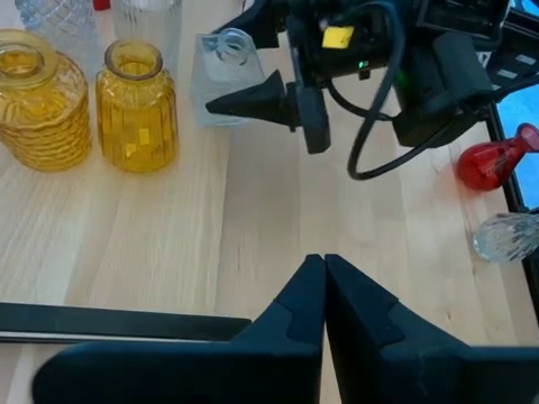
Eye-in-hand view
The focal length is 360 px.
<question>I need the width of the yellow vase at [135, 85]. [cm] A rough figure will do. Digits only.</question>
<answer>5</answer>
